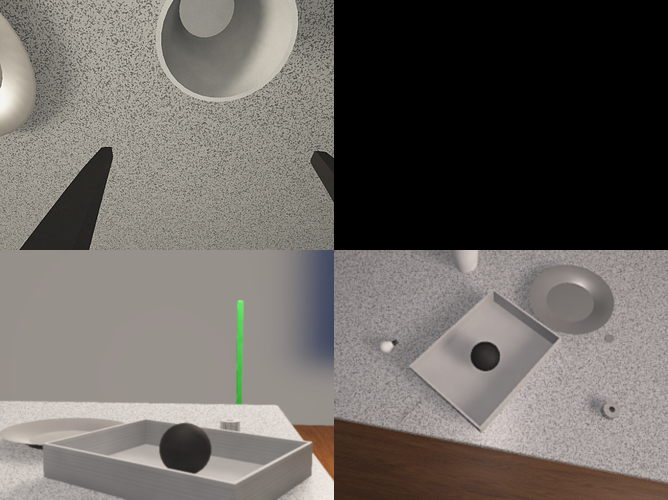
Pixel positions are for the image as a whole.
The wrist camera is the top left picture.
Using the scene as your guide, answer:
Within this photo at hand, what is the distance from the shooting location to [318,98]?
10.50 inches

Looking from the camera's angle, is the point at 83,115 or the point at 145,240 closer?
the point at 83,115

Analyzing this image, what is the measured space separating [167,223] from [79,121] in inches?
8.89

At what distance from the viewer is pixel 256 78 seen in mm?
155

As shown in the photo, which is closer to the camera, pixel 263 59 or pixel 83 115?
pixel 263 59

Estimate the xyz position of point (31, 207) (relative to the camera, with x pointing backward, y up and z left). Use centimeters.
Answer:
(-39.1, -13.2, 21.6)

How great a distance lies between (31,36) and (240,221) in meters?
0.383

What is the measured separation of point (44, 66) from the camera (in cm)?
25.5

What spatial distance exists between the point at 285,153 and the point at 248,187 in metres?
0.073

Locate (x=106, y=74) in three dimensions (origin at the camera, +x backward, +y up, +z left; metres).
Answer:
(-0.258, 0.053, 0.063)

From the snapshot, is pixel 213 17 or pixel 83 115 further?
pixel 83 115

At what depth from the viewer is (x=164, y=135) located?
0.302m

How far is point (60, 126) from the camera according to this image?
298mm

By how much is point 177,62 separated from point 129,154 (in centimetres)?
18.4

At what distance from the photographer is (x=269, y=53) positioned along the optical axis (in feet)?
0.505

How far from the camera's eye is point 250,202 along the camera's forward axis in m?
0.369

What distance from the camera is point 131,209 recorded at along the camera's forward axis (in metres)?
0.386

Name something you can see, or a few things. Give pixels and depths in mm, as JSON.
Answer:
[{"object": "cup", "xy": [225, 45], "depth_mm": 206}]
